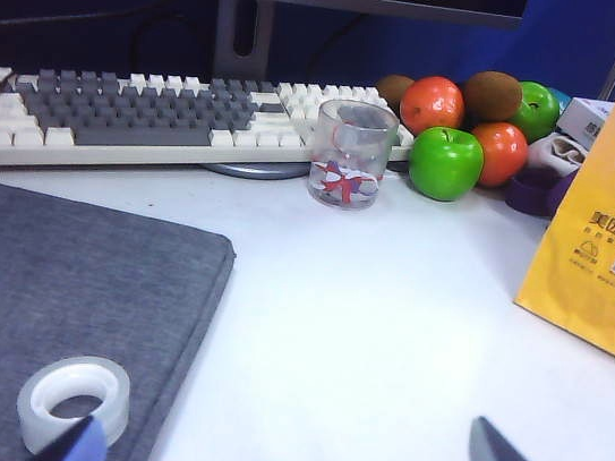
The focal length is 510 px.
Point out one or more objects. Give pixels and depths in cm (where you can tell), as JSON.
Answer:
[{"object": "transparent tape", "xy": [74, 400]}, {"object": "clear glass cup", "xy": [351, 152]}, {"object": "monitor stand", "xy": [241, 41], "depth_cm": 59.2}, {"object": "keyboard", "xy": [142, 113], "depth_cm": 50.5}]

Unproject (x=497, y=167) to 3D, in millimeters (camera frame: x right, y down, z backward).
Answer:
(217, -72, -577)

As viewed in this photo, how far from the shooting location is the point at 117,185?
1.541 feet

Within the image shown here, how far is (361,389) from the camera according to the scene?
0.321 meters

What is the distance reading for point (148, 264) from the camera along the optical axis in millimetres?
351

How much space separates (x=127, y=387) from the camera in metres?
0.253

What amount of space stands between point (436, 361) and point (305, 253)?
140 mm

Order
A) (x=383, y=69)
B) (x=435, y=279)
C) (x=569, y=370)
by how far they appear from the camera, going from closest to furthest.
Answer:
(x=569, y=370)
(x=435, y=279)
(x=383, y=69)

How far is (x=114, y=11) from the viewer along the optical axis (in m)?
0.570

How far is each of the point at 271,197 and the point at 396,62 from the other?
13.28 inches

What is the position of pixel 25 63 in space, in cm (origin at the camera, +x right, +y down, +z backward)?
(-30.4, -18.0, -57.0)

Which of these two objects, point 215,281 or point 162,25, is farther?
point 162,25

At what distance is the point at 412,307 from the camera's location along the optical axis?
1.296 ft

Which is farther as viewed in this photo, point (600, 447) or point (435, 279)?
point (435, 279)

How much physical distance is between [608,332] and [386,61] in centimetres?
46.8

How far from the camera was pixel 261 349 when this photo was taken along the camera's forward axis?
1.097ft

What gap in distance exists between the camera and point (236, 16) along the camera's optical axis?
0.566 metres

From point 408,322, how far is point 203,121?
0.938 ft
